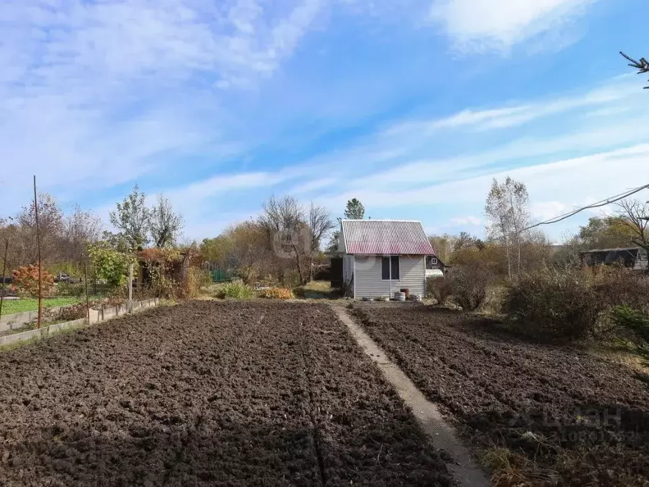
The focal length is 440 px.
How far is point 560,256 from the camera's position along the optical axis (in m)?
22.9

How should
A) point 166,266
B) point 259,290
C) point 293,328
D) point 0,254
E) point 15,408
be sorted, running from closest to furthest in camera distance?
point 15,408
point 293,328
point 166,266
point 259,290
point 0,254

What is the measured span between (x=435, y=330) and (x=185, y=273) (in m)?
10.6

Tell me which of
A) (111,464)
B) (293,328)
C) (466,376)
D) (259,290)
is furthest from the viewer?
(259,290)

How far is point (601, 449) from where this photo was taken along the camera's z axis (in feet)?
10.9

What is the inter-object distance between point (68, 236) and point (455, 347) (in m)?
28.1

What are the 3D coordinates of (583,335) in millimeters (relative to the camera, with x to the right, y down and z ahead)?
(5349, 1895, 8871)

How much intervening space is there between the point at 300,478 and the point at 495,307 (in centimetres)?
1138

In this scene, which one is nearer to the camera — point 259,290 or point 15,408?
point 15,408

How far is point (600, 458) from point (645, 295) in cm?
710

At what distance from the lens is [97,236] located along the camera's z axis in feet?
95.4

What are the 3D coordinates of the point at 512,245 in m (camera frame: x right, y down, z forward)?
(11.55, 0.12, 26.41)

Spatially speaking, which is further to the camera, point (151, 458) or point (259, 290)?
point (259, 290)

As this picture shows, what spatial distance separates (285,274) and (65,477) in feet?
72.6

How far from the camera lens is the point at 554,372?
20.3ft

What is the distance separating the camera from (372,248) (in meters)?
20.4

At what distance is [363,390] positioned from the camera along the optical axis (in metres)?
5.38

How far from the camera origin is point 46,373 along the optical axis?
5888 mm

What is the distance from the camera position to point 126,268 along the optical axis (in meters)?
15.3

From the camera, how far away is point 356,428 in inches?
164

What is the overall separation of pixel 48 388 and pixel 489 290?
12.2 metres

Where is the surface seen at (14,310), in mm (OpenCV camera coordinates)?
(-8373, 1828, 11936)

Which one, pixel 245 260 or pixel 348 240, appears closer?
pixel 348 240
